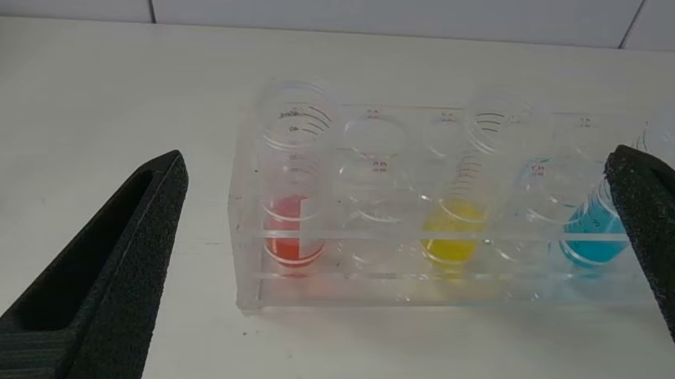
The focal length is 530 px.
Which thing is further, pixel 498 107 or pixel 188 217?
pixel 498 107

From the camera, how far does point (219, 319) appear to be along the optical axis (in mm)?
264

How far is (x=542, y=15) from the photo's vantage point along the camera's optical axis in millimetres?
443

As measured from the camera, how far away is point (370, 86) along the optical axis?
1.314ft

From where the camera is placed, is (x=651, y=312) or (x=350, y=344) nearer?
(x=350, y=344)

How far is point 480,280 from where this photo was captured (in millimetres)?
282

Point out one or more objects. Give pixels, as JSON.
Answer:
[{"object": "clear rack", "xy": [444, 285]}]

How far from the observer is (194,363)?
0.25 metres

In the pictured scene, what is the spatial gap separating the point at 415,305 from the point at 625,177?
7.11 inches

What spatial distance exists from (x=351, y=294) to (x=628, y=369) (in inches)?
5.69

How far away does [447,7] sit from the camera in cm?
43.6

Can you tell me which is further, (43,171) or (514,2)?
(514,2)

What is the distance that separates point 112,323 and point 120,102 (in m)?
0.32

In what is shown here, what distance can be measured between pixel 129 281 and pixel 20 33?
404 millimetres

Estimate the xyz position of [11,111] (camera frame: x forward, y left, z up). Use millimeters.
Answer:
(350, 211, 51)

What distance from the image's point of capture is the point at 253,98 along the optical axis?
38.0 centimetres

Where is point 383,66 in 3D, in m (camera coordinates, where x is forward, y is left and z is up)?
(0.419, -0.037, 0.098)

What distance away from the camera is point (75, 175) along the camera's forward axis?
319 mm
